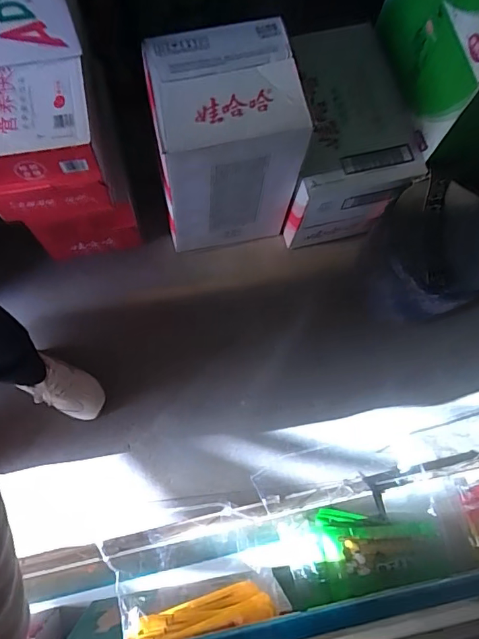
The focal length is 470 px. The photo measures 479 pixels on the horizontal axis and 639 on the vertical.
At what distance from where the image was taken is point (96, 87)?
1143mm

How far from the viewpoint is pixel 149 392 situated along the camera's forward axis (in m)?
1.074

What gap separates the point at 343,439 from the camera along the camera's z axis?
1086 mm

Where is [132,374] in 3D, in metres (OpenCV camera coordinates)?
(-0.254, 0.131, 1.086)

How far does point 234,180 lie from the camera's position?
89.9 centimetres

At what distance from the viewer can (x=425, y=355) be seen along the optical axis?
116.0cm

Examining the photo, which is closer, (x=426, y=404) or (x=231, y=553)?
(x=231, y=553)

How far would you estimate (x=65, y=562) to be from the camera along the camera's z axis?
30.77 inches

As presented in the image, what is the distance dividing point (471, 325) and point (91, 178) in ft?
3.189

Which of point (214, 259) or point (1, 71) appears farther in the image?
point (214, 259)

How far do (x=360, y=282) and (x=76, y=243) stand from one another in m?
0.654

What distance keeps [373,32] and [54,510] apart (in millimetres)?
1254

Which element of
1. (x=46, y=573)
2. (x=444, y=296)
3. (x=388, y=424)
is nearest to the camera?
(x=46, y=573)

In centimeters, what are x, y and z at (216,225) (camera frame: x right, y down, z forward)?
(-5.3, -20.9, 105.4)

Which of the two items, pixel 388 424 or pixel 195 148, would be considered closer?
pixel 195 148

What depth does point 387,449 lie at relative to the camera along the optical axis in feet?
3.567

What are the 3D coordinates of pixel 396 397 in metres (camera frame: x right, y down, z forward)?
(0.370, 0.186, 1.120)

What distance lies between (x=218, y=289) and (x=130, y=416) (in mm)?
361

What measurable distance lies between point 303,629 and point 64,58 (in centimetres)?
90.3

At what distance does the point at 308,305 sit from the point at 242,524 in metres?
0.521

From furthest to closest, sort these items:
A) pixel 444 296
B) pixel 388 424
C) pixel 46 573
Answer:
pixel 388 424, pixel 444 296, pixel 46 573

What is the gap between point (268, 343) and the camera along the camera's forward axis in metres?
1.092

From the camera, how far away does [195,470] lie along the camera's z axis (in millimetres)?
1034
